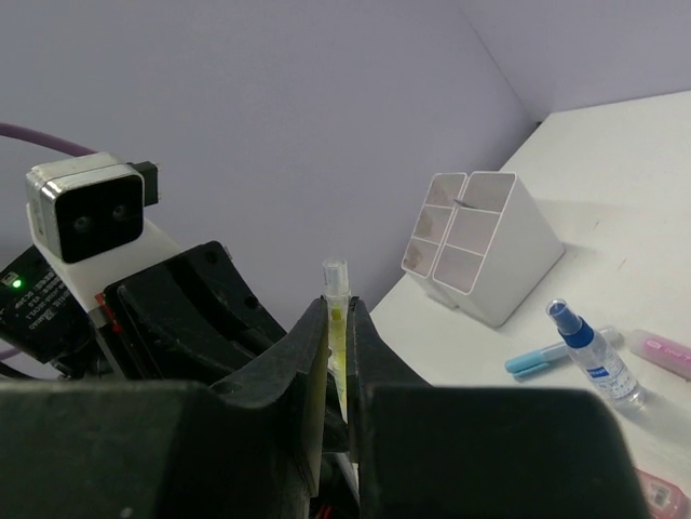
### left or right to line up w/ the white four-compartment organizer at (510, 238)? Reply in plain English.
From what I can see, right.

### How far am I from the blue-capped bottle, measured at the fingertips in centimetres? Reply in plain English.
Around 27.7 centimeters, I'd say.

### Is the white four-compartment organizer still farther away than 10 centimeters along the line the tool tip is pointing?
Yes

### Is the pink marker at (659, 350) right of the gripper or left of it? Reply in plain English.
The answer is right.

